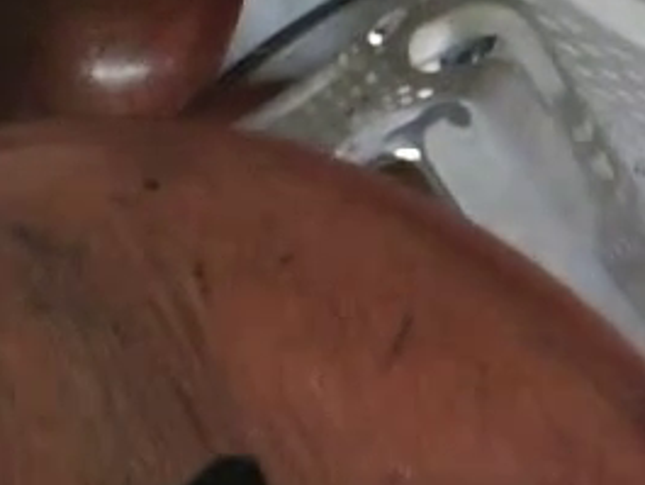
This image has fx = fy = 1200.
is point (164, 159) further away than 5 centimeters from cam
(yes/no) yes
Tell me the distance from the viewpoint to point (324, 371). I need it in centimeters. 12.2 centimeters
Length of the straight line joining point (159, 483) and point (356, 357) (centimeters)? 2.5 centimeters
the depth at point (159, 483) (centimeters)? 12.8 centimeters
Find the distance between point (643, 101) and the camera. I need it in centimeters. 22.3 centimeters
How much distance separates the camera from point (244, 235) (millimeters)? 122 millimeters
